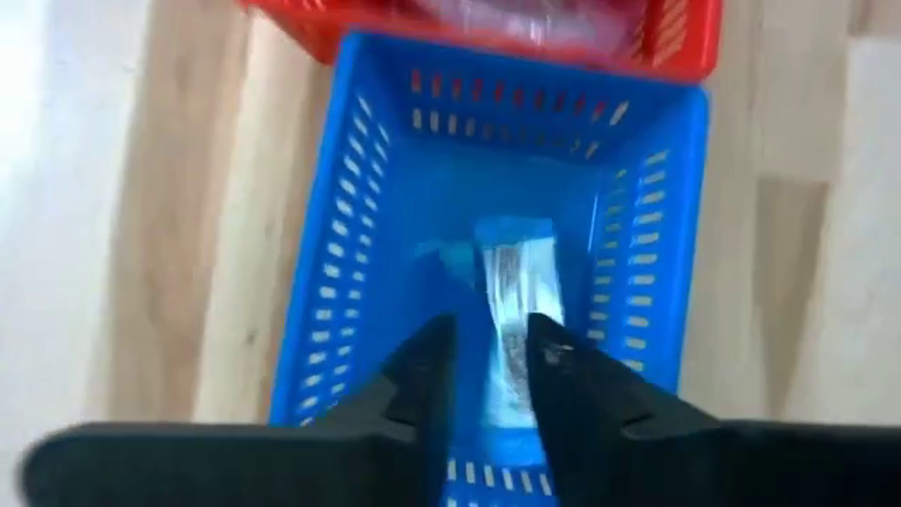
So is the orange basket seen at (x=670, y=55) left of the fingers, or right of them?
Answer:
right
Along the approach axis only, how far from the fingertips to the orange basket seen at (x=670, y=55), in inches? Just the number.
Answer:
2.9
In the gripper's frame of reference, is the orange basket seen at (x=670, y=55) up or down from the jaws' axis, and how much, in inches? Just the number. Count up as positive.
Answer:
2.7
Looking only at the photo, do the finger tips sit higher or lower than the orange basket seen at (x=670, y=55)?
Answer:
lower
